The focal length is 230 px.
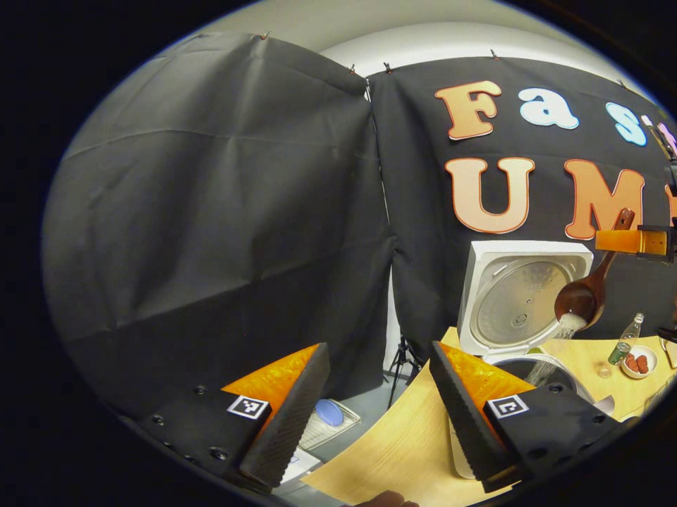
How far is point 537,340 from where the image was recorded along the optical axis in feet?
0.937

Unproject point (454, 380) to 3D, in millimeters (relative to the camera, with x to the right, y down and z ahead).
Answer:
(54, 73, 84)

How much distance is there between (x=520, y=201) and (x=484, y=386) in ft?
2.494

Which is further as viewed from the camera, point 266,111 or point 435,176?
point 435,176

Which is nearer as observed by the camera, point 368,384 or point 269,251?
point 269,251

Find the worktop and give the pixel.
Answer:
(406, 444)

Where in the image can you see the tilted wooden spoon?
[583, 296]

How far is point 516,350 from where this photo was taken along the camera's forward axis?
0.303 m

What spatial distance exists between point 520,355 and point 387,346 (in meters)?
0.974

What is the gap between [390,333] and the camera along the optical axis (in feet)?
3.736

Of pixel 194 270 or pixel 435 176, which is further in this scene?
pixel 435 176

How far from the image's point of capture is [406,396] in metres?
0.432

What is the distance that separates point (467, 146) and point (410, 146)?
0.263 metres

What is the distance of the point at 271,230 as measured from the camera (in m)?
0.555

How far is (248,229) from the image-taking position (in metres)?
0.507

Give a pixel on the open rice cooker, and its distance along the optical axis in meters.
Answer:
(525,309), 0.277 meters

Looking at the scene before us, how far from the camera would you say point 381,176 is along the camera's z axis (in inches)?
37.28

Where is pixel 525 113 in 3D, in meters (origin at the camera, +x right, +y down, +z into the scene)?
(0.640, -0.606, 0.446)

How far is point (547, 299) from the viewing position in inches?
10.02

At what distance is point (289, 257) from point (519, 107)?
40.02 inches
